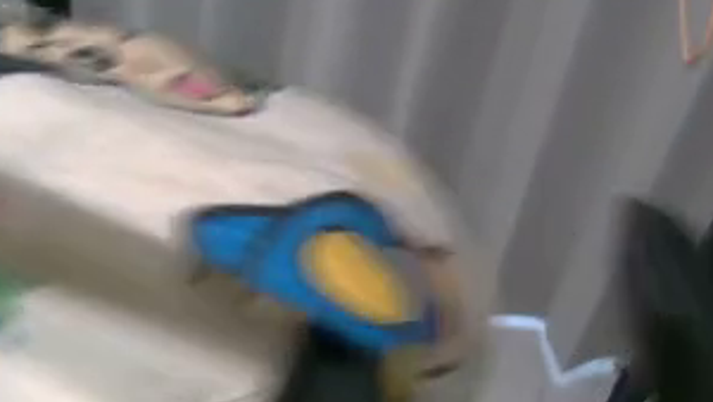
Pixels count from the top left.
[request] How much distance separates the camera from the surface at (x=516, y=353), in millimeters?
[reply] 1448 millimeters.
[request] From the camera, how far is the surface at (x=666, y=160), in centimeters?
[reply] 119.0 centimeters.
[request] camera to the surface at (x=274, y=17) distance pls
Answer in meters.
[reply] 1.447 meters.
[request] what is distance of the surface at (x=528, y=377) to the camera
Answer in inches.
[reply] 55.3 inches.
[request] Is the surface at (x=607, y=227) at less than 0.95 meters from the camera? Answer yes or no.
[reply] No.
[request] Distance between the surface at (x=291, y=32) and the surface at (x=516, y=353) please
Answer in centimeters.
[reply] 73.8 centimeters.
